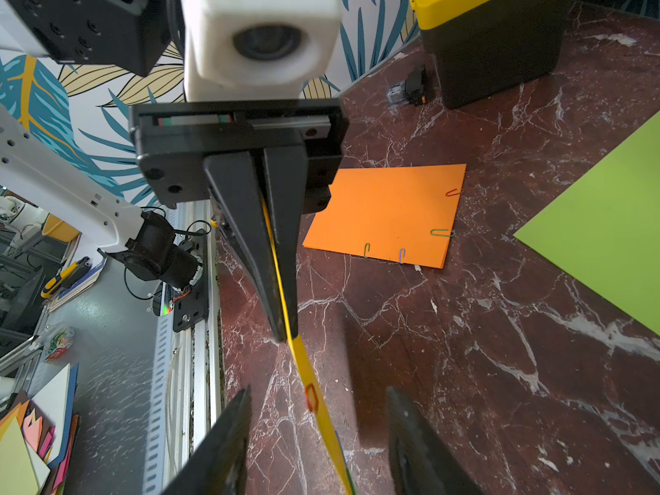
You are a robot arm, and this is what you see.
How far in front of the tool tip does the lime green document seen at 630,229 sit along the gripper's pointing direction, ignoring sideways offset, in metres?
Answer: 0.182m.
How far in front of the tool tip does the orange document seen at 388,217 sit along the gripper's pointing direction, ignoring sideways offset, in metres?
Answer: 0.307m.
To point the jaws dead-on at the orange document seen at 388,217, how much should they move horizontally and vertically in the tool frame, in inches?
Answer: 3.9in right, then 2.3in down.
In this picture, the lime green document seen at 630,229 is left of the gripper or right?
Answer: Right.
